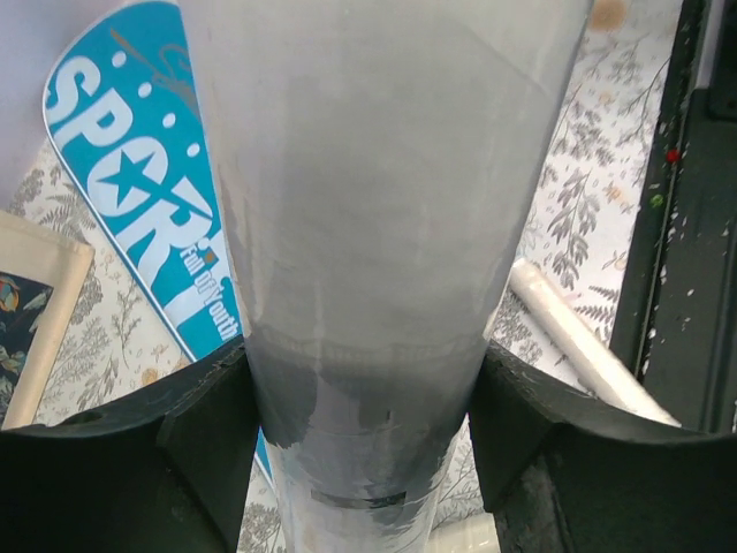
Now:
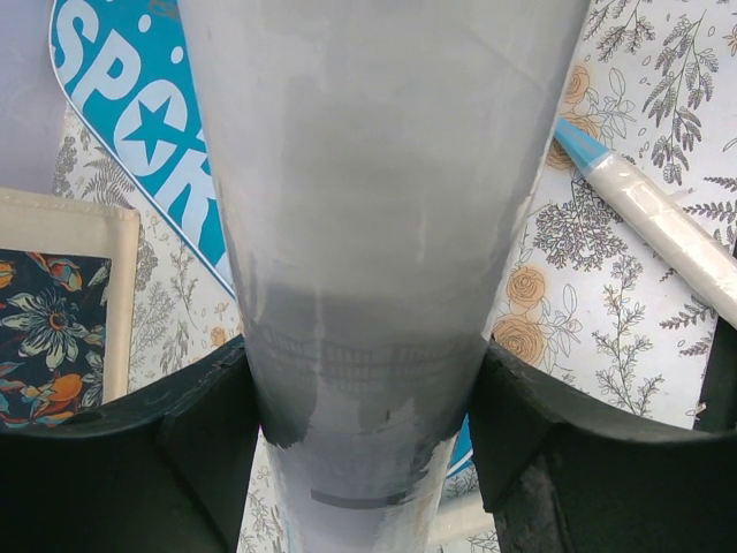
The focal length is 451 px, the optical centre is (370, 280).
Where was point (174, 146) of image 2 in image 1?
[147, 195]
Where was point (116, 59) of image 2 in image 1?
[109, 112]
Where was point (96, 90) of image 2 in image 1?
[81, 134]
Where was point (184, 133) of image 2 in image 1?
[160, 185]
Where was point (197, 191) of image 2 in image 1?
[161, 237]
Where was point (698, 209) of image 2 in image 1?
[584, 309]
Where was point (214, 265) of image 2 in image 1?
[163, 306]
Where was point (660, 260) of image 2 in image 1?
[555, 348]
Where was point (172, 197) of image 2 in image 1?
[133, 239]
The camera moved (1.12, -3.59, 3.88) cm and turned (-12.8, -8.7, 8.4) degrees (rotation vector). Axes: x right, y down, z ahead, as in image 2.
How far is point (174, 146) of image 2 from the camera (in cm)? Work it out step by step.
In image 1: (147, 195)
Lens distortion: small
Corrected for the turn = (147, 195) rotated by (12.8, 8.7, -8.4) degrees = (199, 123)
Shift in x = 199 − 174 = 25 px
Pixels from centre = 199 − 370 = -171 px
Depth = (focal length × move right − pixels from centre × move ahead) / shift = (451 × 1.12 − (-171) × 3.88) / 25 = (505.12 − (-663.48)) / 25 = 1168.6 / 25 = 46.7 cm
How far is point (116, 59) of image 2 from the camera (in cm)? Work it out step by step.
In image 1: (109, 112)
Lens distortion: small
Corrected for the turn = (109, 112) rotated by (12.8, 8.7, -8.4) degrees = (144, 43)
Shift in x = 144 − 116 = 28 px
Pixels from centre = 144 − 370 = -226 px
Depth = (focal length × move right − pixels from centre × move ahead) / shift = (451 × 1.12 − (-226) × 3.88) / 28 = (505.12 − (-876.88)) / 28 = 1382 / 28 = 49.4 cm
